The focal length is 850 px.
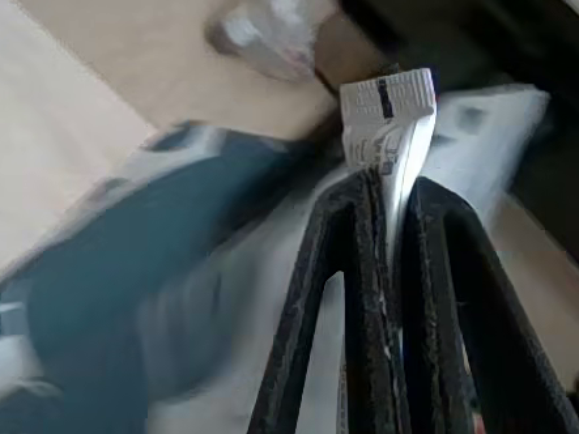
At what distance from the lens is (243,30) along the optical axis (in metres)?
1.614

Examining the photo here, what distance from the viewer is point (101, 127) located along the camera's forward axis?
1.183 ft

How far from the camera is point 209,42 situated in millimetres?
1642

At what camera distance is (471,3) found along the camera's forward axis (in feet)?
0.672

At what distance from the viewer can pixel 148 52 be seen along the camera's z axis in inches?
60.27

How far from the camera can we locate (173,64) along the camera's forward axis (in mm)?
1554

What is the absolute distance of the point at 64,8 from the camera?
1.458m

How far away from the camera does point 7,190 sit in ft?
1.055
